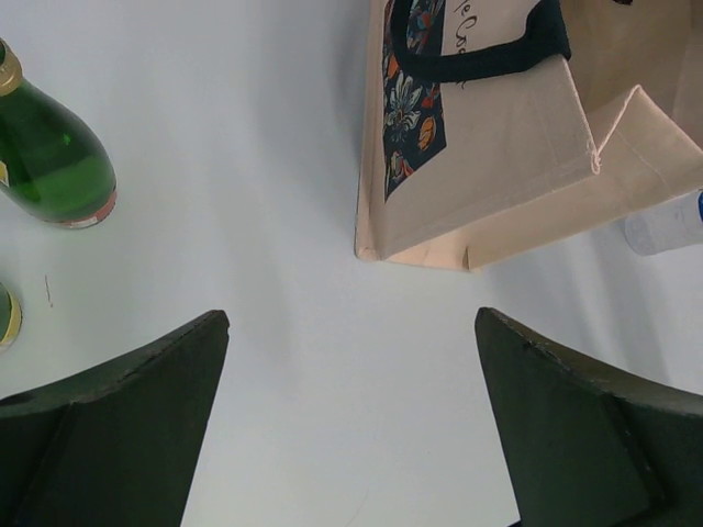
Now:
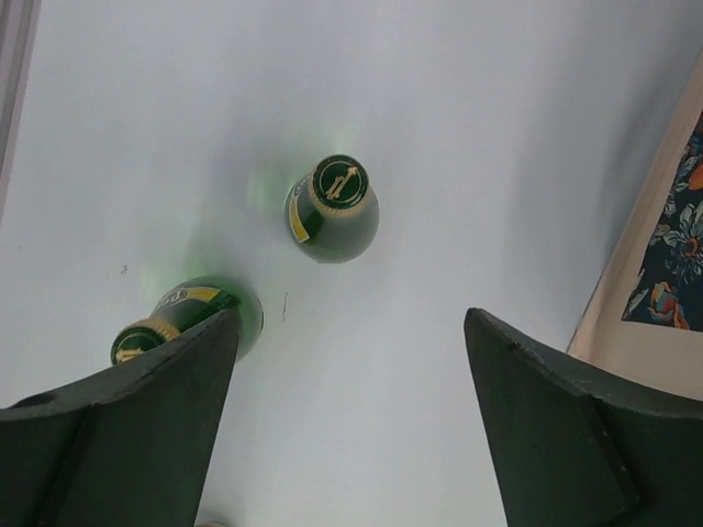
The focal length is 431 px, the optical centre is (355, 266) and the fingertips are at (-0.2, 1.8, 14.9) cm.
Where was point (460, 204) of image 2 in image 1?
[206, 142]
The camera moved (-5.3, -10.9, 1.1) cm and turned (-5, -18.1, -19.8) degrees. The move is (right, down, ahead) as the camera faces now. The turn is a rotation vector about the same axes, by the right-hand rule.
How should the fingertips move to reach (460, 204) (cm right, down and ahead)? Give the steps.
Match in image 1: (206, 142)
Lens distortion: small
With the camera's turn undone = (206, 142) rotated by (5, 18.1, 19.8) degrees = (399, 86)
Disparity in y = 86 - 204 = -118 px
Pixels from centre = 86 - 266 = -180 px
Depth = (focal length * move down - pixels from centre * move ahead) / disparity = (431 * (-10.9) - (-180) * 1.1) / (-118) = (-4697.9 - (-198)) / (-118) = -4499.9 / (-118) = 38.1 cm
Right of the camera = (x - centre x) * depth / focal length = (460 - 355) * 38.1 / 431 = 9.3 cm
Down from the camera = (y - centre y) * depth / focal length = (204 - 266) * 38.1 / 431 = -5.5 cm
From the fingertips = (right, down, depth) - fingertips = (9.3, -5.5, 38.1) - (-0.2, 1.8, 14.9) = (9.5, -7.3, 23.2) cm
If I closed now, would that point be between the fingertips? no
